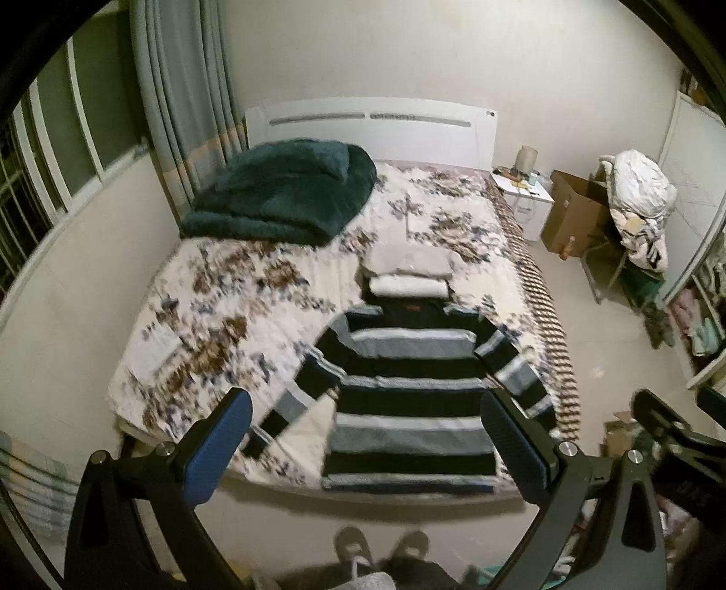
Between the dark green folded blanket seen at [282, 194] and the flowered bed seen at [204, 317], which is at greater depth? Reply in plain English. Out of the dark green folded blanket seen at [282, 194] and the flowered bed seen at [204, 317], the one further from the camera is the dark green folded blanket.
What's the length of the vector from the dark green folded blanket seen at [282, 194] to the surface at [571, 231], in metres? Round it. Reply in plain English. A straight line from the dark green folded blanket seen at [282, 194] to the surface at [571, 231] would be 1.93 m long.
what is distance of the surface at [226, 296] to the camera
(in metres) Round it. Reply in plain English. The camera's distance to the surface at [226, 296] comes out to 0.96 m.
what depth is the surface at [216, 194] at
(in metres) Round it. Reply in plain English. Looking through the camera, the surface at [216, 194] is about 1.12 m away.
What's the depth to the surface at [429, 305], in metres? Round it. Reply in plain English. Seen from the camera, the surface at [429, 305] lies at a depth of 0.89 m.
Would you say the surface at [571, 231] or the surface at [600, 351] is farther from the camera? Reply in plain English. Of the surface at [571, 231] and the surface at [600, 351], the more remote from the camera is the surface at [571, 231].
